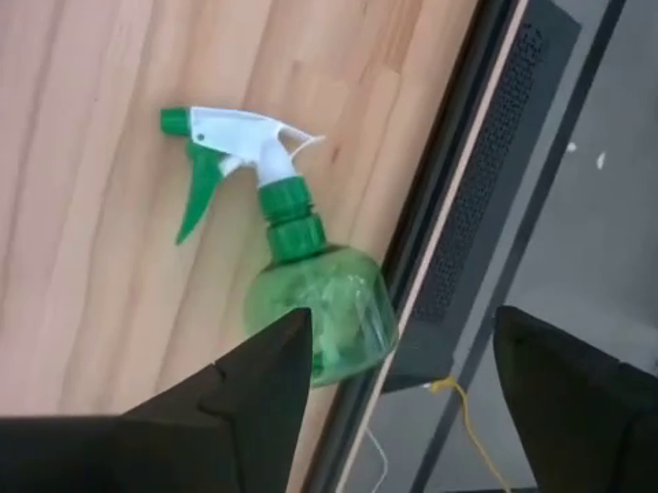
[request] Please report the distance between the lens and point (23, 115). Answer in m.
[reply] 0.234 metres
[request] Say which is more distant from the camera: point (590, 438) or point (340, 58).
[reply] point (340, 58)
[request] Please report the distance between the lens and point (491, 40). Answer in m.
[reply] 0.299 metres
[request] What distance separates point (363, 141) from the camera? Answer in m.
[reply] 0.305 metres
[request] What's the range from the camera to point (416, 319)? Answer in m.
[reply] 0.570 metres
